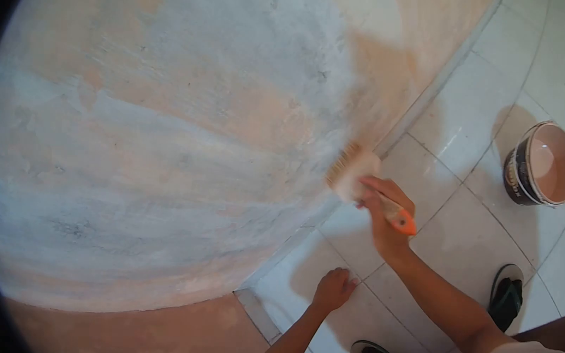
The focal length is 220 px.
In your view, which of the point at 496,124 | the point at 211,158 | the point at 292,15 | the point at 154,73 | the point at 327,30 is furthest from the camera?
the point at 496,124

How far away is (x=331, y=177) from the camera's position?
1.352 ft

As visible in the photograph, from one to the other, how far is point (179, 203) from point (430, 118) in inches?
25.03

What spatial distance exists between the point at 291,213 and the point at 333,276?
0.246 m

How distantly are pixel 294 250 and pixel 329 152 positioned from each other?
0.422 metres

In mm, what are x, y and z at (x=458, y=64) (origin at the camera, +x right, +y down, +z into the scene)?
(530, -344, 435)

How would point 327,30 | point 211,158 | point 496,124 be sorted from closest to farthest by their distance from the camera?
point 327,30
point 211,158
point 496,124

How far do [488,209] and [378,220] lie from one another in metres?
0.396

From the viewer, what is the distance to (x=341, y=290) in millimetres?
525

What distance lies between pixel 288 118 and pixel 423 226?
0.470 metres

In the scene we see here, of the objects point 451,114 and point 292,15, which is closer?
point 292,15

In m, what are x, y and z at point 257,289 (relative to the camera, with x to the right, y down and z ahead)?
(-0.105, 0.432, 0.751)

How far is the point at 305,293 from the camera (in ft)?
2.138

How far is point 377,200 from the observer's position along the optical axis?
0.298 m

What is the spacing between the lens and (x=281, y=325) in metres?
0.674

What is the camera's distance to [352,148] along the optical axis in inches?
14.93

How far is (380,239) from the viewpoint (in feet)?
0.993

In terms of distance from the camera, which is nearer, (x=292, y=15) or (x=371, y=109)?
(x=292, y=15)

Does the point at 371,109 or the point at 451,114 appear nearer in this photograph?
the point at 371,109

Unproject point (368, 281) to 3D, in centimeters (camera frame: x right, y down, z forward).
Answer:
(24.2, 31.0, 54.5)

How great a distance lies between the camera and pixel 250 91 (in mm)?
213

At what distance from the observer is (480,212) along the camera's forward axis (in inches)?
15.09

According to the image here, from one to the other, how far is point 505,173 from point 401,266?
1.349ft
